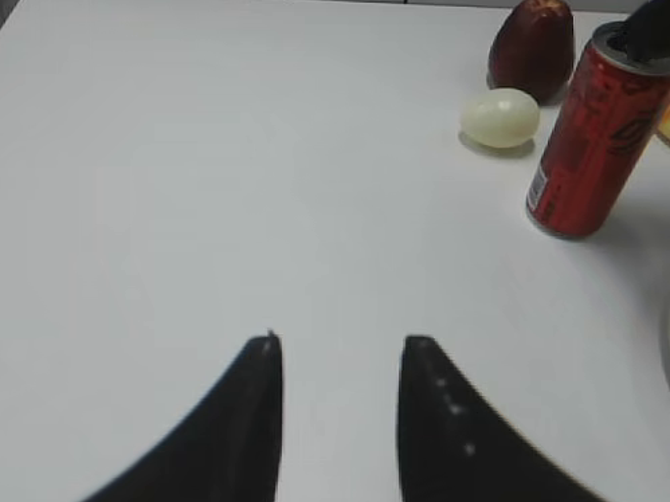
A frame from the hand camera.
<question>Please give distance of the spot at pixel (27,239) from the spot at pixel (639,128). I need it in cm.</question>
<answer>It's about 37 centimeters.</answer>
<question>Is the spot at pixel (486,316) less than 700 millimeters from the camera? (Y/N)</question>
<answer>Y</answer>
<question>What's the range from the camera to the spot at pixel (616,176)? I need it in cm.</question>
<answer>Close to 40 centimeters.</answer>
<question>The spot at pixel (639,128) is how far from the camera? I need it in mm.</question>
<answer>The camera is 368 millimeters from the spot at pixel (639,128).</answer>
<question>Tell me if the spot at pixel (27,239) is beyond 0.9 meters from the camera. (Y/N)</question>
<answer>N</answer>
